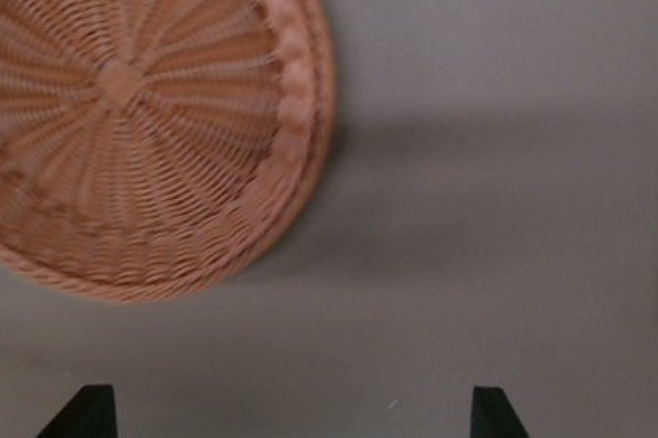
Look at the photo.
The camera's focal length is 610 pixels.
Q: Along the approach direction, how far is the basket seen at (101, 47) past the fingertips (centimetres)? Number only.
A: 26.9
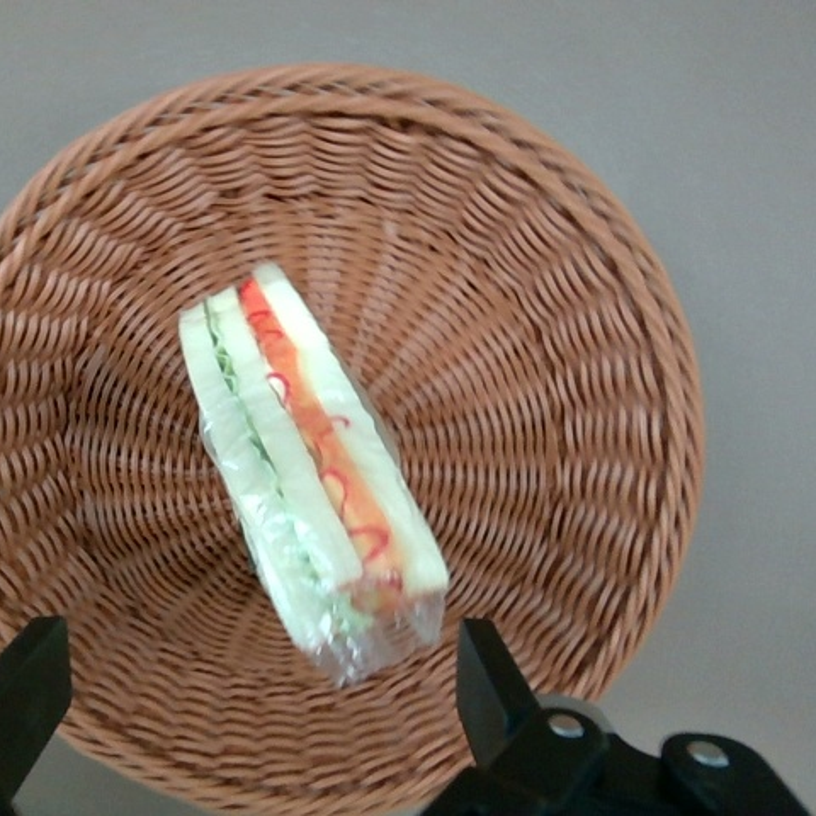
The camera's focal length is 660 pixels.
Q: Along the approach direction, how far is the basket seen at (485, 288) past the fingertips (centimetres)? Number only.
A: 13.1
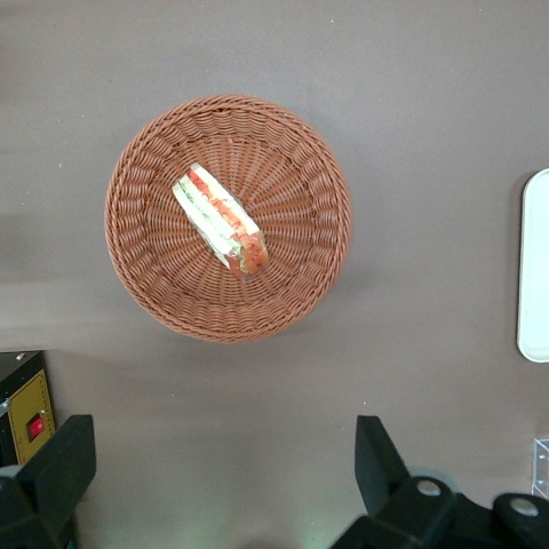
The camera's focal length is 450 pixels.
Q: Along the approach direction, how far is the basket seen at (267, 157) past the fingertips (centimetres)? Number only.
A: 41.9
